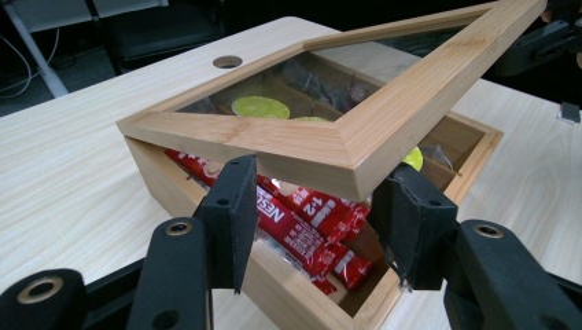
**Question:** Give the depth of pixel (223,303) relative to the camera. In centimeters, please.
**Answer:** 22.2

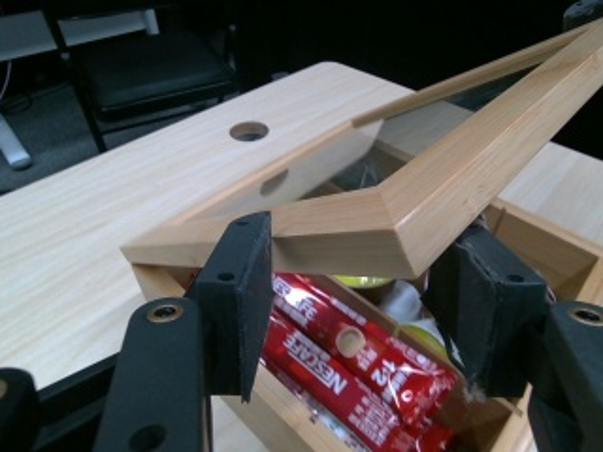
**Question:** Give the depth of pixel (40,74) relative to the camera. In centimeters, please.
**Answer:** 203.9

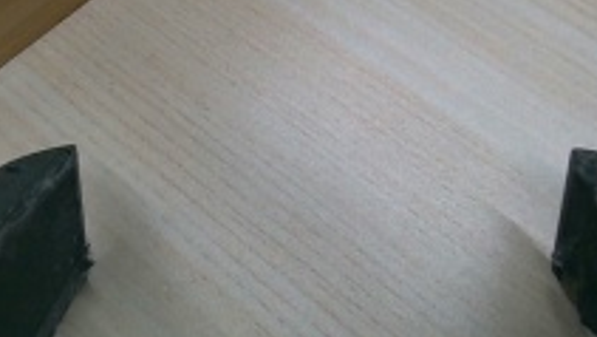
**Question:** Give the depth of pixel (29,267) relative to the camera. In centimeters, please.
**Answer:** 7.0

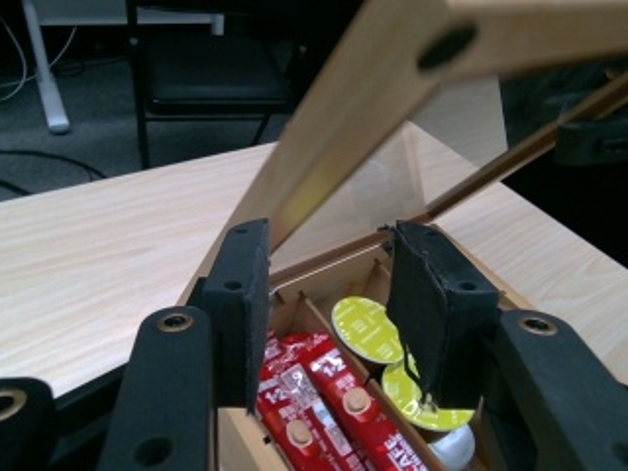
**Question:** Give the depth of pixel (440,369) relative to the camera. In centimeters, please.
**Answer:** 8.0

